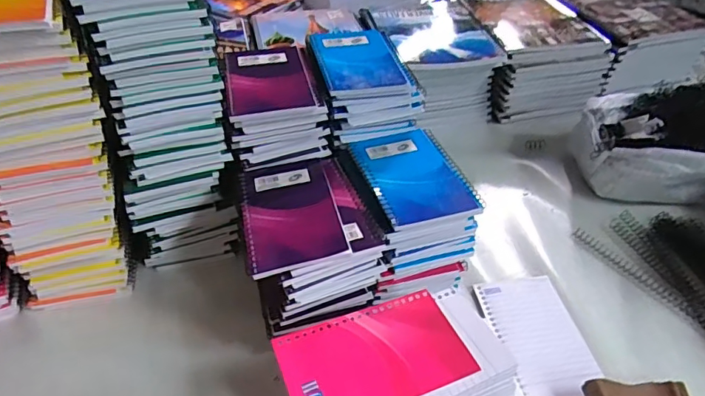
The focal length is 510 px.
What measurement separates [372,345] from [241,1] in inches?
34.49

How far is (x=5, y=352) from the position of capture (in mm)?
456

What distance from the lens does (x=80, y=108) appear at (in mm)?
400

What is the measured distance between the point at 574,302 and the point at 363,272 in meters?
0.233

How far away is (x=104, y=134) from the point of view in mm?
430

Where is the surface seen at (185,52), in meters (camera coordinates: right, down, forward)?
(-0.136, -0.118, 0.412)

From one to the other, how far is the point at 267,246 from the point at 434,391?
0.167 m

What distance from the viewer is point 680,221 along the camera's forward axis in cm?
58.1

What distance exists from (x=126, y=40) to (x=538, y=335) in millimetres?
434

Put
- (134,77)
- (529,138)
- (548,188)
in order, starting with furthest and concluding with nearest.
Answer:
1. (529,138)
2. (548,188)
3. (134,77)

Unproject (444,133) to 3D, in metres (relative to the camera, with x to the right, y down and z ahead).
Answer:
(0.133, -0.094, 0.734)

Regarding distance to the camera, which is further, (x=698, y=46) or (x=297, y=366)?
(x=698, y=46)

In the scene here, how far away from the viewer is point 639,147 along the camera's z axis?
575 mm

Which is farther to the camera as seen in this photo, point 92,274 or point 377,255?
point 92,274

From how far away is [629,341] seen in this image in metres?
0.468

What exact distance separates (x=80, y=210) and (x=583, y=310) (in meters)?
0.482

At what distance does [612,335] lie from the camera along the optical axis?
1.553 feet

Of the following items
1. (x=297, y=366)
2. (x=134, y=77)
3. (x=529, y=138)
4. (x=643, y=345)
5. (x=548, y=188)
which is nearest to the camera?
(x=297, y=366)

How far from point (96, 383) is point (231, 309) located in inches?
5.08

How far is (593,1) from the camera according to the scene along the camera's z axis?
32.17 inches

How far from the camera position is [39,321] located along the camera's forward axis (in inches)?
19.11

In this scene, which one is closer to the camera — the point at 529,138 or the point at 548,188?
the point at 548,188

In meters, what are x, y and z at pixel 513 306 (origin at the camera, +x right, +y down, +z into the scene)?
(0.157, 0.107, 0.496)
